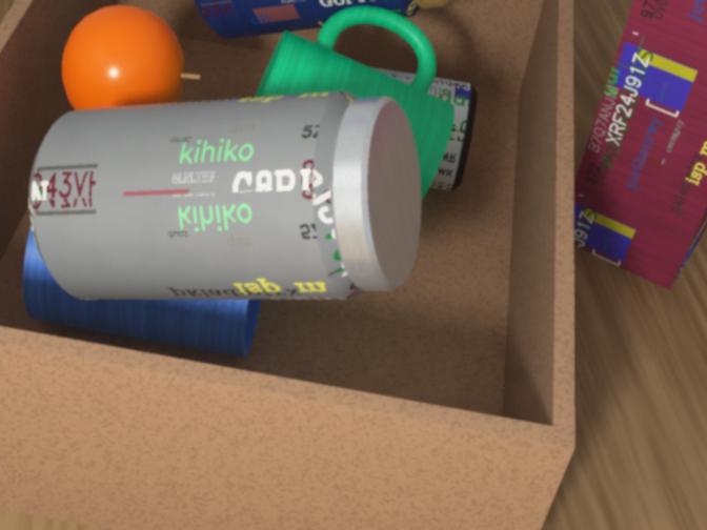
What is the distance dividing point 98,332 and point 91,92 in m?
0.127

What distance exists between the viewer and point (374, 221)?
17.61 inches

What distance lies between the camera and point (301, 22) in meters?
0.653

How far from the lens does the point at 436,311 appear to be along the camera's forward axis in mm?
650

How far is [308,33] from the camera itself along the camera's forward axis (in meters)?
0.795

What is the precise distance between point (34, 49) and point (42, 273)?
145 millimetres

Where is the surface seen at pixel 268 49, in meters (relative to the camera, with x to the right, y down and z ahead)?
(-0.059, -0.150, 0.809)

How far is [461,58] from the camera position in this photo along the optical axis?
0.793 metres

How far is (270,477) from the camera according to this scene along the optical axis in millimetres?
486

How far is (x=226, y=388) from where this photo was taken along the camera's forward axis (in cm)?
44.9

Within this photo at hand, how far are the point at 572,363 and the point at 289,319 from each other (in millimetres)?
201

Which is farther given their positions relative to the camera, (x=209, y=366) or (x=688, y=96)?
(x=688, y=96)

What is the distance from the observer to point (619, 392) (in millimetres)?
628

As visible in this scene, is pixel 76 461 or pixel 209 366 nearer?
pixel 209 366

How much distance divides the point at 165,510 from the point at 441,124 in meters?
0.239

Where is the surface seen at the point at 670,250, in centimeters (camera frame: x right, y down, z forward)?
(18.1, -0.8, 67.1)
